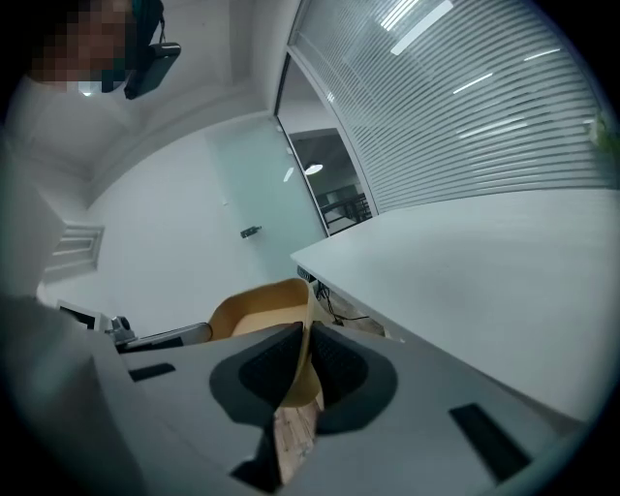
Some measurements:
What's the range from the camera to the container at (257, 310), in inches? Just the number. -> 7.3
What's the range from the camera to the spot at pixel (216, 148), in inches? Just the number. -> 50.2
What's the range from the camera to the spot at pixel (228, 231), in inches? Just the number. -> 55.8
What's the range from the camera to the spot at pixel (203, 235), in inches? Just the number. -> 53.3
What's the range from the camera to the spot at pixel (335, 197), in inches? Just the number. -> 98.5
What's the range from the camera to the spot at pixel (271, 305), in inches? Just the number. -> 6.9
